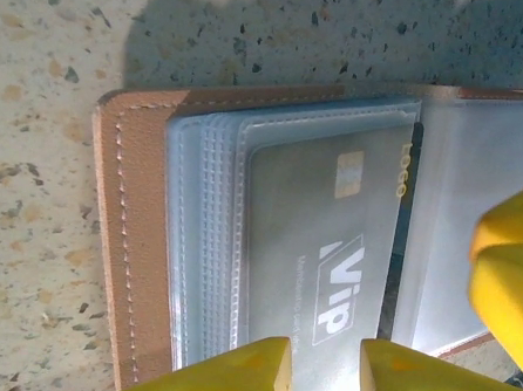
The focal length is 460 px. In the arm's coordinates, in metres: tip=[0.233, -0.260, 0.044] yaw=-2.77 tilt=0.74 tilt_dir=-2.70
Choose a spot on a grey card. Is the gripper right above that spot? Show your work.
Grey card: pixel (319, 242)
Spot straight below the gripper: (270, 316)
Gap right in the image ≈ 0.015 m
Gap up in the image ≈ 0.014 m
Image right, in the arm's axes = (cos(yaw), sin(yaw)) = (cos(-2.77), sin(-2.77)) = (-0.932, -0.363)
Image up, in the arm's axes = (-sin(yaw), cos(yaw)) = (0.363, -0.932)
Move = gap right × image right + gap up × image up = 0.015 × (-0.932, -0.363) + 0.014 × (0.363, -0.932) = (-0.009, -0.018) m
New position = tip + move = (0.233, -0.260) + (-0.009, -0.018) = (0.224, -0.278) m
Length of the move = √((-0.009)² + (-0.018)²) = 0.02012 m
Lined up (within 0.02 m)? 0.02012 ≥ 0.02, so no
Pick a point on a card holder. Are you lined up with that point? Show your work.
Card holder: pixel (131, 242)
Spot straight below the gripper: (270, 316)
Gap right in the image ≈ -0.024 m
Gap up in the image ≈ 0.024 m
Image right, in the arm's axes = (cos(yaw), sin(yaw)) = (cos(-2.77), sin(-2.77)) = (-0.932, -0.363)
Image up, in the arm's axes = (-sin(yaw), cos(yaw)) = (0.363, -0.932)
Move = gap right × image right + gap up × image up = -0.024 × (-0.932, -0.363) + 0.024 × (0.363, -0.932) = (0.031, -0.014) m
New position = tip + move = (0.233, -0.260) + (0.031, -0.014) = (0.264, -0.274) m
Length of the move = √(0.031² + (-0.014)²) = 0.034 m
Lined up (within 0.02 m)? 0.034 ≥ 0.02, so no
